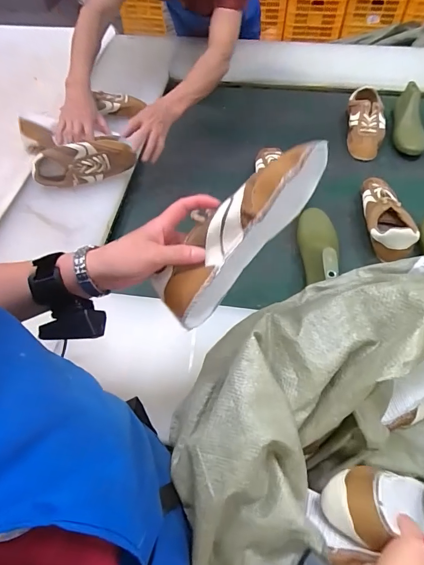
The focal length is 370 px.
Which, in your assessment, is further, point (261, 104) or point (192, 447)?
point (261, 104)

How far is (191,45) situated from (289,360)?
1.177m

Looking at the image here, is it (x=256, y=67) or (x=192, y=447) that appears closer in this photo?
(x=192, y=447)

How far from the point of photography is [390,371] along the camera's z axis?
0.354 meters

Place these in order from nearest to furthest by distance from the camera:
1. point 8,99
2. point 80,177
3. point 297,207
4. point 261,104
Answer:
point 297,207 < point 80,177 < point 261,104 < point 8,99

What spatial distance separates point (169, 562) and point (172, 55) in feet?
4.339

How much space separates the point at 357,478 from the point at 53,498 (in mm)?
335

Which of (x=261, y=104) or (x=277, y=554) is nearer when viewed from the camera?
(x=277, y=554)

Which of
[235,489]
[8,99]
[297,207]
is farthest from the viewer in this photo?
[8,99]

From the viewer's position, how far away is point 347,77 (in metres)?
1.144

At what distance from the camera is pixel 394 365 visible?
1.171 feet

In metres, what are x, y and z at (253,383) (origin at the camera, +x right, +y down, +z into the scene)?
(0.044, 0.107, 0.391)

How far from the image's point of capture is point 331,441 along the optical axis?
464 millimetres

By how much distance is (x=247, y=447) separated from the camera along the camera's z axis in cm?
36.4

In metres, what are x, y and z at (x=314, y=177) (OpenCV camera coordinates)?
(0.107, -0.110, 0.386)

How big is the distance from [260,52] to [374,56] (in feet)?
1.198

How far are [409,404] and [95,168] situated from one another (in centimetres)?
76.0

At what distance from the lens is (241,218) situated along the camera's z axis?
0.368 meters

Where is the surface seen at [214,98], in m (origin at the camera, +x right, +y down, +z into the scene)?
(0.007, -0.552, 1.107)

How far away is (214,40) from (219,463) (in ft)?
3.201

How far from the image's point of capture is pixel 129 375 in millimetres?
621

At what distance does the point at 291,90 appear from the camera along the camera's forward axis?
1.164m

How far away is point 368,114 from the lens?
99.9 centimetres
